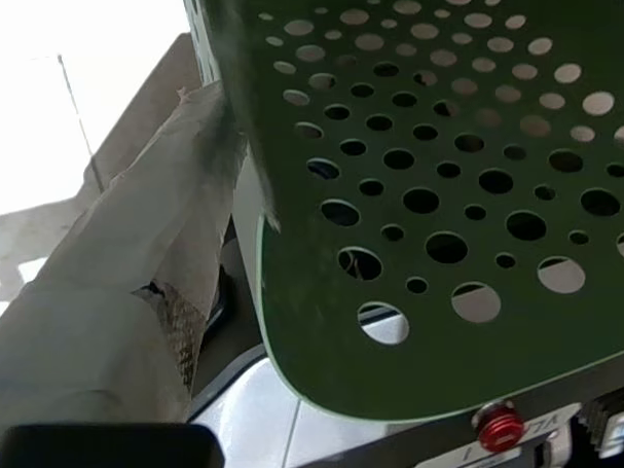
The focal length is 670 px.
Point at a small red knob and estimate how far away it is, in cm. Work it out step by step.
Position in the image: (501, 428)
Edges: (477, 437), (522, 415)
Span in pixels = √((522 - 477)² + (437 - 415)²) = 50 px
Real span ≈ 2.7 cm
Distance from the camera = focal length · real span / span in pixels = 670 · 2.7 / 50 = 36.2 cm
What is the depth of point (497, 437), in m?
0.363
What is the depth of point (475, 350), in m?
0.201
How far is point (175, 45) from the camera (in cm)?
49.3
